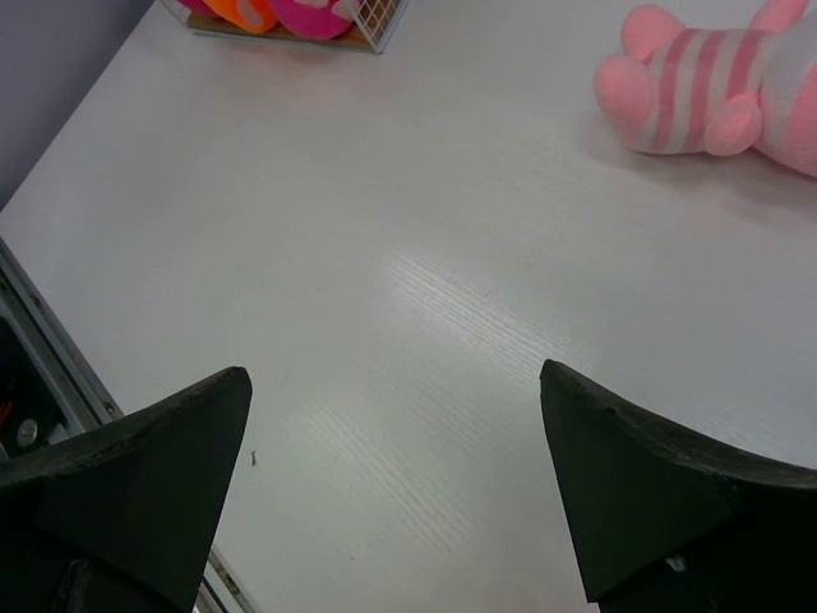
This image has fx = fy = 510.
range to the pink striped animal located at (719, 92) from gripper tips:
26.5 cm
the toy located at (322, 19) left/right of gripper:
Left
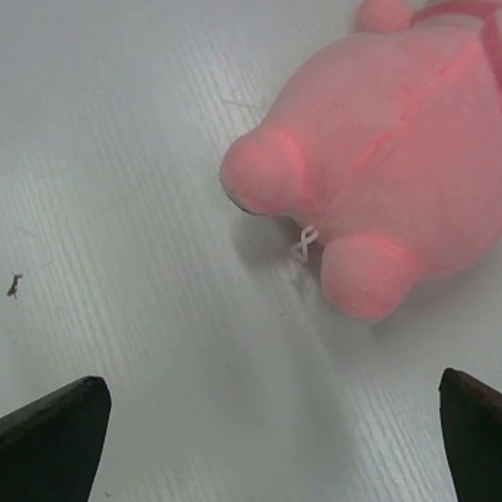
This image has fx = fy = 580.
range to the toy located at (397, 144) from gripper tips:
11.9 cm
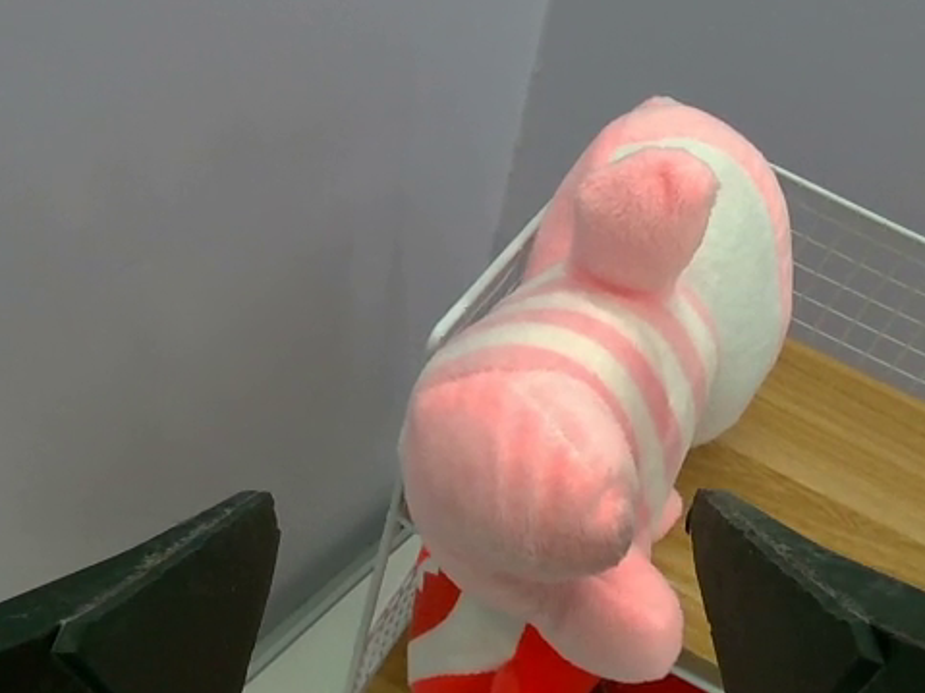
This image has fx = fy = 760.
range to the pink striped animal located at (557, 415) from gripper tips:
2.3 cm
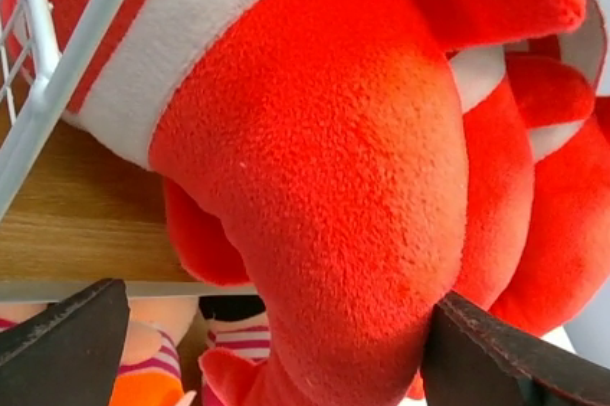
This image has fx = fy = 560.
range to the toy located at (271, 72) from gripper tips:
6.1 cm
